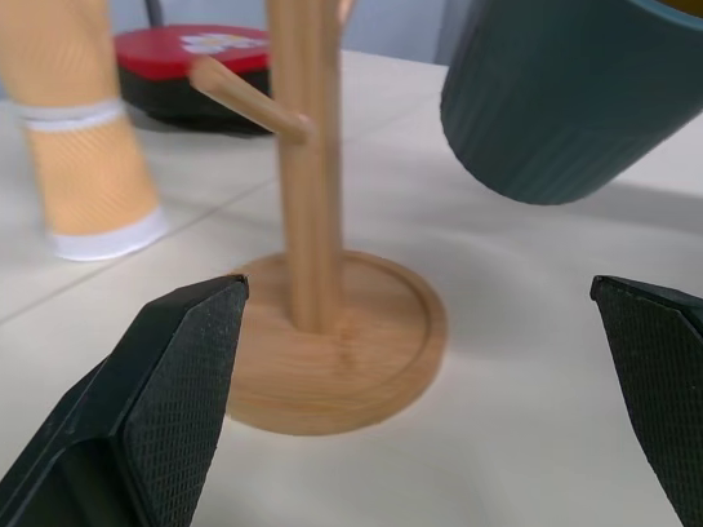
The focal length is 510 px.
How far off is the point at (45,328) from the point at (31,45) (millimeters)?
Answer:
144 mm
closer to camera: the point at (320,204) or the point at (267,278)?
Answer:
the point at (320,204)
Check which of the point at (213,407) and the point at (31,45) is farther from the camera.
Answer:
the point at (31,45)
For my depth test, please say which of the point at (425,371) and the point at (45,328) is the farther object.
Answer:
the point at (45,328)
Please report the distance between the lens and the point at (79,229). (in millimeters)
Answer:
312 mm
